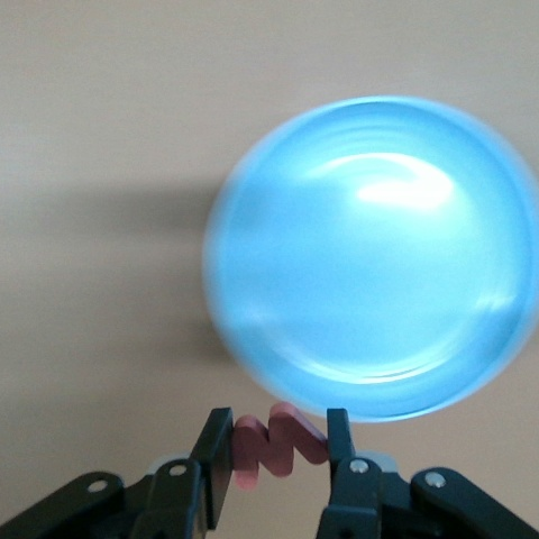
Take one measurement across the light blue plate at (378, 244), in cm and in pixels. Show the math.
Real size ≈ 19.7 cm
Edges: (378, 97), (378, 420)
Apparent size = 420 - 97 = 323 px
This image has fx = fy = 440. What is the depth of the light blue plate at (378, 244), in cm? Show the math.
Distance = focal length * real size / apparent size = 440 * 19.7 / 323 = 26.8 cm
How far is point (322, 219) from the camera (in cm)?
27.4
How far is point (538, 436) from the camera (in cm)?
30.4
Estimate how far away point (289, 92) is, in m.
0.262
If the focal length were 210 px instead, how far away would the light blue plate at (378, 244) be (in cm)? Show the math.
Distance = focal length * real size / apparent size = 210 * 19.7 / 323 = 12.8 cm
